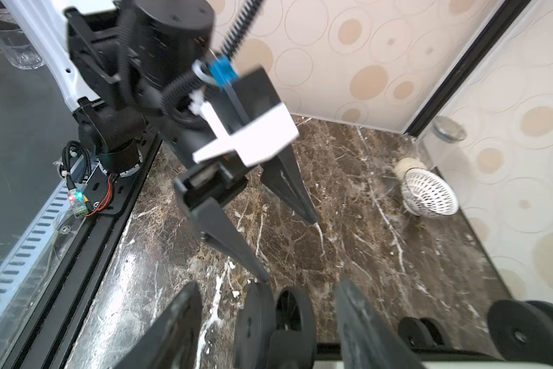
### Still short of the black wheel @ (414, 333) after the jaws advance 60 mm straight ahead?
yes

### How much should the hand move in the plane normal to the approach direction to point right at the black wheel @ (414, 333) in millimetres? Roughly is fine.
207 mm right, 269 mm down

